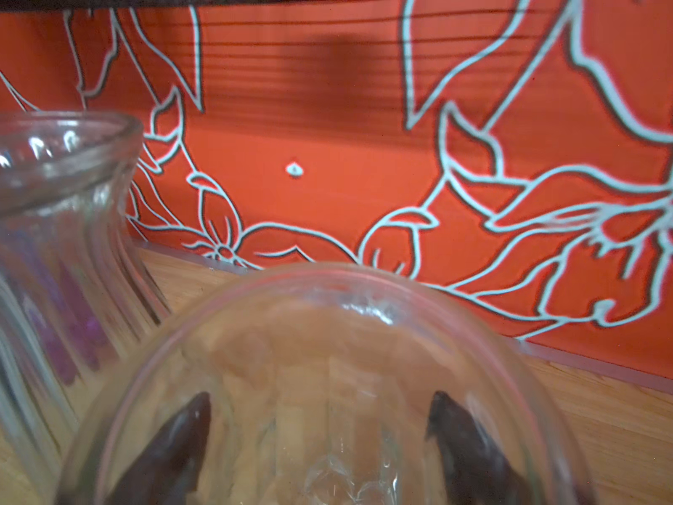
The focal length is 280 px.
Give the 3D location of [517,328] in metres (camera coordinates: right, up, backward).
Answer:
(0.202, -0.079, -0.330)

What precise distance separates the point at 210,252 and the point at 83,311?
1.129 ft

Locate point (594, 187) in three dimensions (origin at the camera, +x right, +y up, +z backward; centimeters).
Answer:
(21.4, 5.1, -24.6)

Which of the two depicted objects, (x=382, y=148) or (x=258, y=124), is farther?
(x=258, y=124)

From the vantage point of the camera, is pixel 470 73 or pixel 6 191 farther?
pixel 470 73

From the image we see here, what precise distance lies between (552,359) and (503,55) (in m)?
0.270

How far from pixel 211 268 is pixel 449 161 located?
33.4 cm

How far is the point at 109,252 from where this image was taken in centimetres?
11.2

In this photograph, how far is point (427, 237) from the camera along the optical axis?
1.036 ft

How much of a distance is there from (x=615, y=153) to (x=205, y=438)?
0.322m

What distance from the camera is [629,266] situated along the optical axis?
26.8 cm

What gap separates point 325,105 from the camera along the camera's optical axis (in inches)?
11.28

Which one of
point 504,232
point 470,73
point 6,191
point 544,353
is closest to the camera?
point 6,191

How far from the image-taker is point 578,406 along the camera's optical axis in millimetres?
260

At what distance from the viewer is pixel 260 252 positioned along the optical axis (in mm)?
411

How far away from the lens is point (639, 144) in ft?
0.734

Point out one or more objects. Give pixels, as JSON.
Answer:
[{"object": "bare clear vase", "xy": [363, 341]}]

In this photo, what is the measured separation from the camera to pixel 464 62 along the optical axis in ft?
0.755
